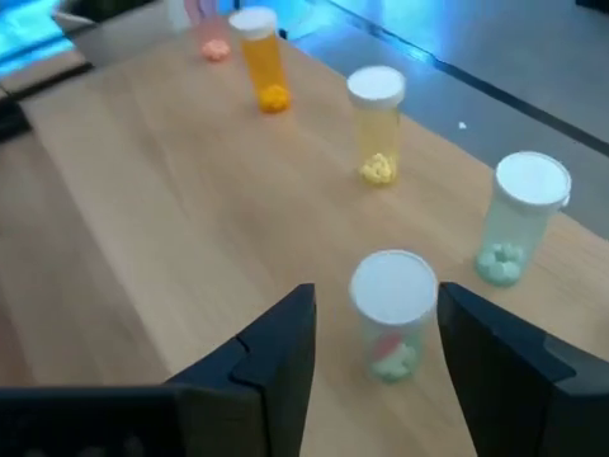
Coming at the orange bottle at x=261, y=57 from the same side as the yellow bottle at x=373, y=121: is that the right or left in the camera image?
right
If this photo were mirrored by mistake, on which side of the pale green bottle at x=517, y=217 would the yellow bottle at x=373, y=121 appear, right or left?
right
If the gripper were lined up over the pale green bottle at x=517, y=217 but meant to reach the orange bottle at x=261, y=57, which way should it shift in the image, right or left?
left
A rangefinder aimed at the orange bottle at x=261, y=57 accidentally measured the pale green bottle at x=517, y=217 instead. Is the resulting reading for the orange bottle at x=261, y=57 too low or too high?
too low
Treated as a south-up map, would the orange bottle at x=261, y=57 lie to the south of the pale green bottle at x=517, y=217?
yes
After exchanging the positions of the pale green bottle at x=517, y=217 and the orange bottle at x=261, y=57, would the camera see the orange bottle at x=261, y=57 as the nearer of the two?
yes
